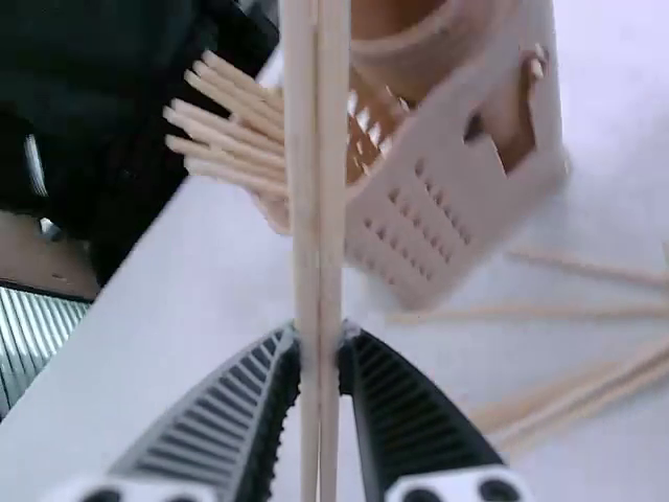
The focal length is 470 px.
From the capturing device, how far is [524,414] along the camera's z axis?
272 millimetres

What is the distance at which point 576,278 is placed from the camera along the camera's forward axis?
0.279 metres

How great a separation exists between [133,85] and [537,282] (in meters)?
0.537

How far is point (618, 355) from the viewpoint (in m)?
0.260

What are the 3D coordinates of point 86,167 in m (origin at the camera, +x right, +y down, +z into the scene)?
(-0.337, -0.110, 0.673)

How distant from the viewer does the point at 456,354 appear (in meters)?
0.297

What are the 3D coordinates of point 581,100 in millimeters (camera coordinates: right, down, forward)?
(162, -92, 302)

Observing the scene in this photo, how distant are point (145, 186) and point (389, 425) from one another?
63.5cm

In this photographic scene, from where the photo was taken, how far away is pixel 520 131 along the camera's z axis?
23.7 cm

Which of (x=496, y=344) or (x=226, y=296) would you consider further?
(x=226, y=296)

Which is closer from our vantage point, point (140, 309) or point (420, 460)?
point (420, 460)

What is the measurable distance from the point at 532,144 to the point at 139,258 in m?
0.360

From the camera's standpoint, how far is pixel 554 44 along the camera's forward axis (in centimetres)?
20.8

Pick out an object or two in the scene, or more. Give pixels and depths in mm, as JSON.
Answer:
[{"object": "basket", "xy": [450, 199], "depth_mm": 241}]

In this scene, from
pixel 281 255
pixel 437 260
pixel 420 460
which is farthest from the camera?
pixel 281 255

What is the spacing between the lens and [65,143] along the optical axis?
24.82 inches

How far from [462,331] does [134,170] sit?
0.521 meters

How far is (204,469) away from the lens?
0.084 meters
